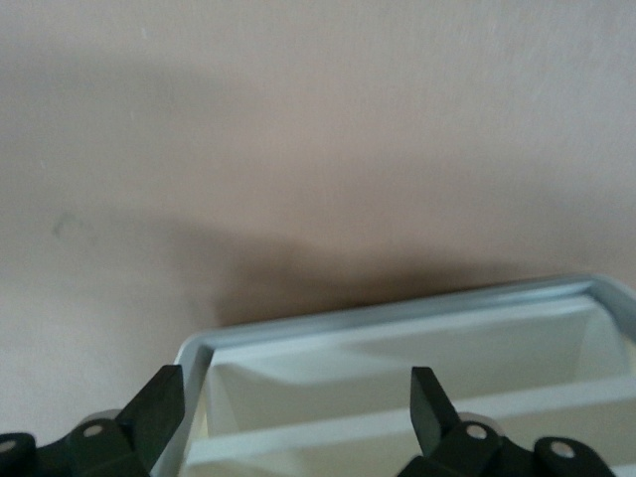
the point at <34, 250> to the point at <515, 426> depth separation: 49 millimeters
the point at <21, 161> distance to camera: 215 millimeters
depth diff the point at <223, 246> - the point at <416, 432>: 103 millimeters
